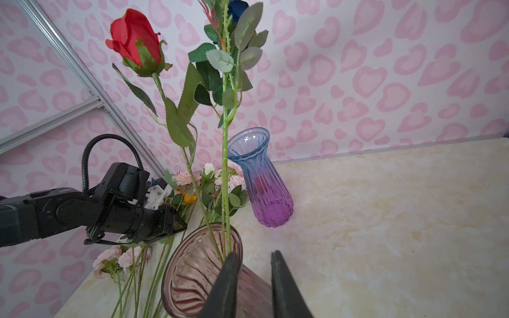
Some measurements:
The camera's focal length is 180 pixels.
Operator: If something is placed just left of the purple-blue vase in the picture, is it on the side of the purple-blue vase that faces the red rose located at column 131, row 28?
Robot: yes
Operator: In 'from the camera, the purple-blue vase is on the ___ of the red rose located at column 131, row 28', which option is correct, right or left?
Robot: right
